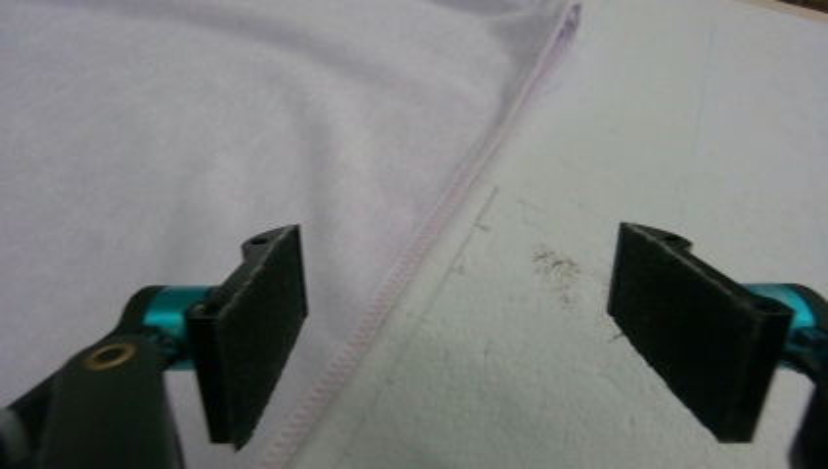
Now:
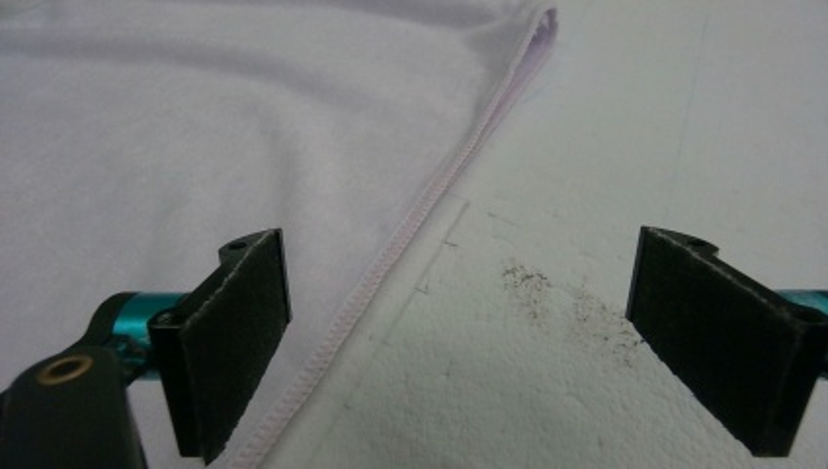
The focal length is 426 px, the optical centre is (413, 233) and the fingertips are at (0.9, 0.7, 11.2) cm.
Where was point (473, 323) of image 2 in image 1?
[508, 304]
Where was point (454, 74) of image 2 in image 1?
[479, 60]
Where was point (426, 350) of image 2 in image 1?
[464, 329]
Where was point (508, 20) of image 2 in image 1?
[534, 11]
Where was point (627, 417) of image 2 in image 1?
[656, 397]
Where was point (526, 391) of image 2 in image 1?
[561, 371]
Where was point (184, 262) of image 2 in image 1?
[214, 230]
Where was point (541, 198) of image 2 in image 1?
[568, 188]
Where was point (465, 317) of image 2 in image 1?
[500, 298]
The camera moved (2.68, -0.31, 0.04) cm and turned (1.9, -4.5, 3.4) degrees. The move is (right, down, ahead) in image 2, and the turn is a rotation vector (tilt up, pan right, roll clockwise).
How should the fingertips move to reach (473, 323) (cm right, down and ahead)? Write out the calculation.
Match in image 1: (508, 304)
Lens distortion: small
Corrected for the turn = (508, 304) rotated by (-1.9, 4.5, -3.4) degrees = (549, 313)
Shift in x = 549 - 473 = 76 px
Pixels from centre = 549 - 413 = 136 px
Depth = (focal length * move right - pixels from centre * move ahead) / shift = (426 * 2.68 - 136 * 0.04) / 76 = (1141.68 - 5.44) / 76 = 1136.24 / 76 = 15.0 cm
Right of the camera = (x - centre x) * depth / focal length = (473 - 413) * 15.0 / 426 = 2.1 cm
Down from the camera = (y - centre y) * depth / focal length = (323 - 233) * 15.0 / 426 = 3.2 cm
From the fingertips = (right, down, depth) - fingertips = (2.1, 3.2, 15.0) - (0.9, 0.7, 11.2) = (1.2, 2.5, 3.8) cm
If I closed now, would that point be between the fingertips? no
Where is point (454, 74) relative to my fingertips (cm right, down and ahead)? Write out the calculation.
Match in image 1: (479, 60)
Lens distortion: small
Corrected for the turn = (479, 60) rotated by (-1.9, 4.5, -3.4) degrees = (503, 69)
Shift in x = 503 - 454 = 49 px
Pixels from centre = 503 - 413 = 90 px
Depth = (focal length * move right - pixels from centre * move ahead) / shift = (426 * 2.68 - 90 * 0.04) / 49 = (1141.68 - 3.6) / 49 = 1138.08 / 49 = 23.2 cm
Right of the camera = (x - centre x) * depth / focal length = (454 - 413) * 23.2 / 426 = 2.2 cm
Down from the camera = (y - centre y) * depth / focal length = (74 - 233) * 23.2 / 426 = -8.7 cm
From the fingertips = (right, down, depth) - fingertips = (2.2, -8.7, 23.2) - (0.9, 0.7, 11.2) = (1.3, -9.4, 12.0) cm
If I closed now, would that point be between the fingertips? no
